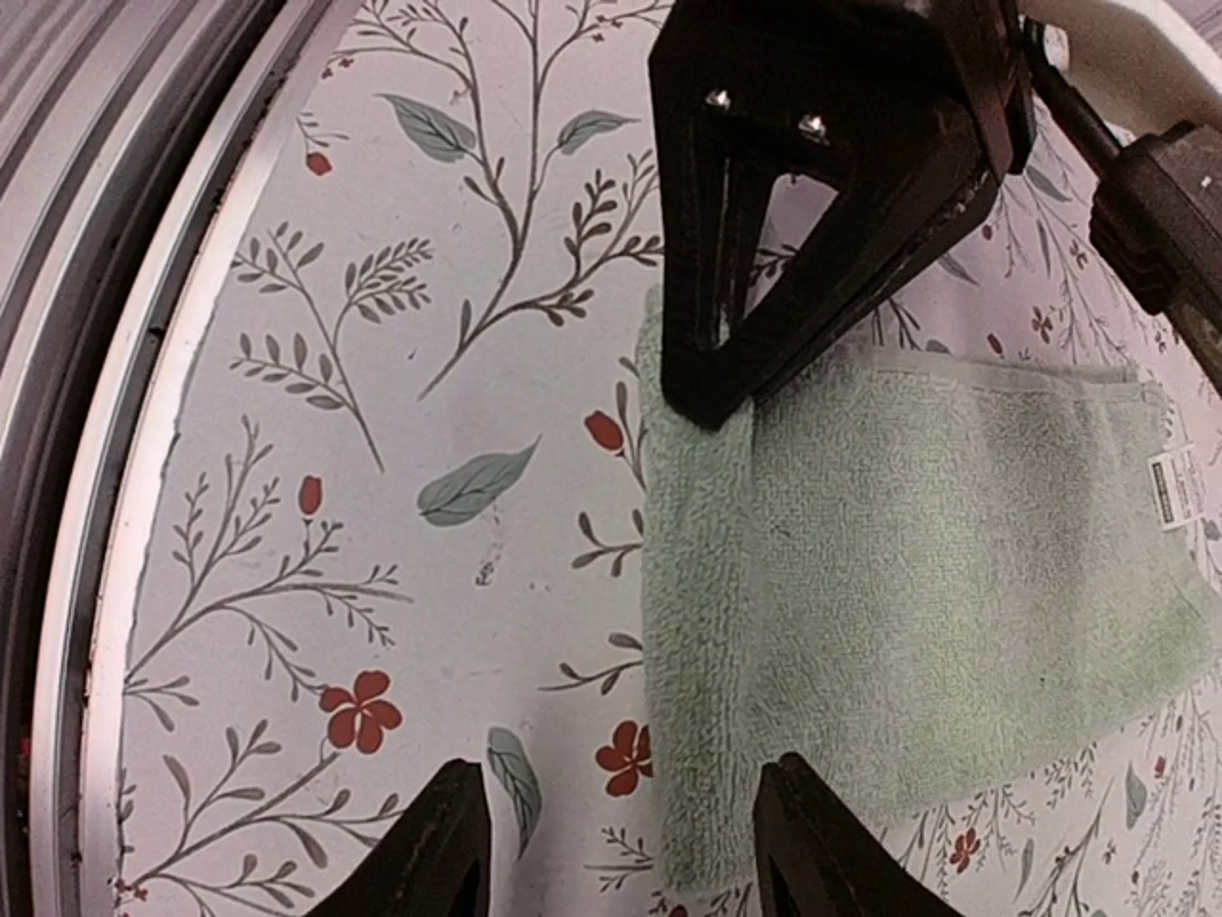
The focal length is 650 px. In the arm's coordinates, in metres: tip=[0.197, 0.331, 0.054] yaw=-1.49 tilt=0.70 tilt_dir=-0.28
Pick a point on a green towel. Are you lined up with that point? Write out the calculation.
Green towel: at (919, 583)
Going straight down, the gripper lands at: (561, 729)
Offset right in the image ≈ 0.104 m
Offset up in the image ≈ 0.030 m
Image right, in the arm's axes = (cos(yaw), sin(yaw)) = (cos(-1.49), sin(-1.49)) = (0.081, -0.997)
Image up, in the arm's axes = (-sin(yaw), cos(yaw)) = (0.997, 0.081)
Move = offset right × image right + offset up × image up = 0.104 × (0.081, -0.997) + 0.030 × (0.997, 0.081) = (0.038, -0.101) m
Goal = tip + move = (0.197, 0.331) + (0.038, -0.101) = (0.235, 0.230) m
Length of the move = √(0.038² + (-0.101)²) = 0.108 m
Lined up (within 0.02 m)? 0.108 ≥ 0.02, so no
